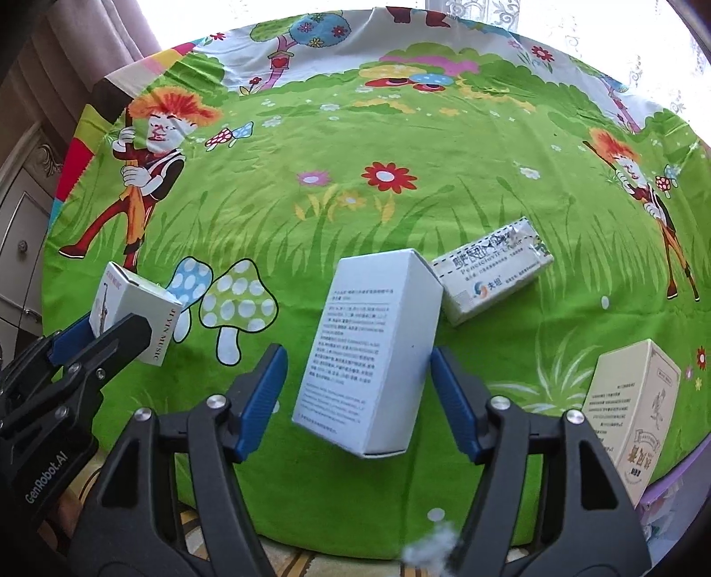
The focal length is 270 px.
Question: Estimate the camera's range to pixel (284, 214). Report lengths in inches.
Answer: 7.4 inches.

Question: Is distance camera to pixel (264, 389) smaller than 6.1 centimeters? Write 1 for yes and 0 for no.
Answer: 0

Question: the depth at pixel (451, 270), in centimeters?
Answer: 13.3 centimeters.

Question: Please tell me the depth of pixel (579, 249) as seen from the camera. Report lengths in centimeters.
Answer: 15.8 centimeters.

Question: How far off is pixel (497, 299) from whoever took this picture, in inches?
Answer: 5.4 inches.

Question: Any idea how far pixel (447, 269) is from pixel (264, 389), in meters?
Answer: 0.101 meters.

